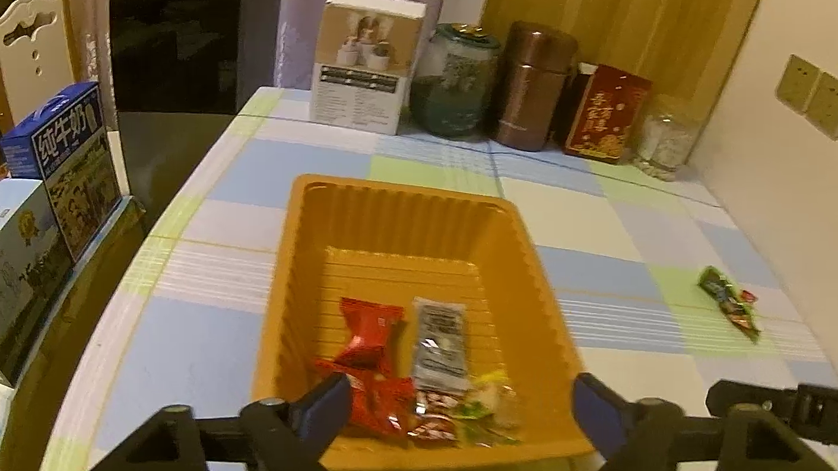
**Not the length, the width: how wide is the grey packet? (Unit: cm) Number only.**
4

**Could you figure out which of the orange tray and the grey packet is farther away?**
orange tray

